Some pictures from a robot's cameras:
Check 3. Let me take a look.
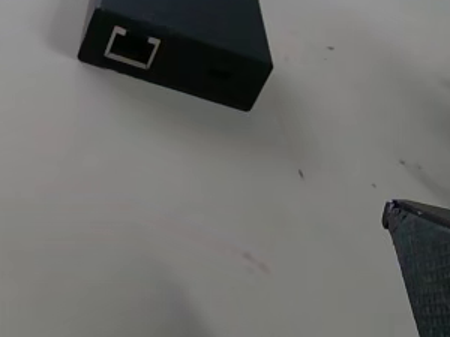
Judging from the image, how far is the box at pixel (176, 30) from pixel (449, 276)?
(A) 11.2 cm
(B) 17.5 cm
(A) 11.2 cm
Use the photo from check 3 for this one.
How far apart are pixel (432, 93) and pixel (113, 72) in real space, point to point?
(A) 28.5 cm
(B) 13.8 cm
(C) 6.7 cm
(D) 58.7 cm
(B) 13.8 cm
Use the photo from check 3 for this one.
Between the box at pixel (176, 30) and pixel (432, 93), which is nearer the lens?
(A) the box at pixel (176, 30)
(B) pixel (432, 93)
(A) the box at pixel (176, 30)
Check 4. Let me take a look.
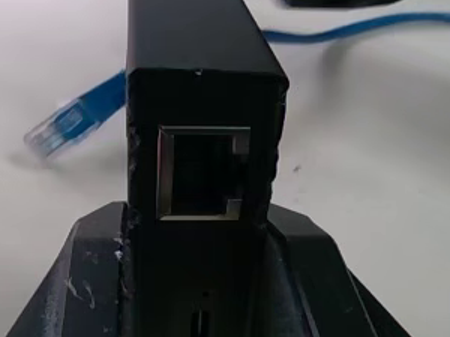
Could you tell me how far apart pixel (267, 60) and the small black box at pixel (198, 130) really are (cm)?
1.4 cm
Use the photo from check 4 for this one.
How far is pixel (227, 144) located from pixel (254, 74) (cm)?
1.0 cm
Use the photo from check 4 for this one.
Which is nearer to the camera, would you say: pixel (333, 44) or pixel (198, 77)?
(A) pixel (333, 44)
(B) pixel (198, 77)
(B) pixel (198, 77)
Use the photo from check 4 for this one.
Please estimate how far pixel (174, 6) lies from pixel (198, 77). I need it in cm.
2.4 cm
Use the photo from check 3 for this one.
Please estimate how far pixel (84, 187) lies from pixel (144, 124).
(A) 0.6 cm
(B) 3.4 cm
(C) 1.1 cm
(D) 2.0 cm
(B) 3.4 cm
